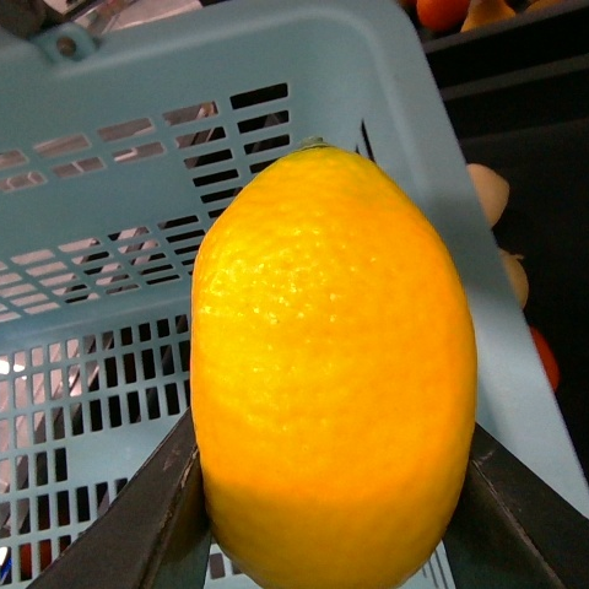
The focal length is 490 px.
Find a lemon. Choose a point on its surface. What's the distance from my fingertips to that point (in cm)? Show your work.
Where the fingertips would meet: at (317, 410), depth ~ 10.0 cm
Lemon: at (334, 367), depth ~ 6.7 cm
Forward = object depth - fingertip depth = 6.7 - 10.0 = -3.3 cm
Right of the fingertips ~ 0.0 cm
Down from the fingertips ~ -1.3 cm
Total distance = sqrt(forward**2 + right**2 + down**2) = sqrt((-3.3)**2 + 0.0**2 + (-1.3)**2) = 3.5 cm
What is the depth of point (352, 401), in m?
0.07
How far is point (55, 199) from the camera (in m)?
0.24
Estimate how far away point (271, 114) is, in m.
0.23
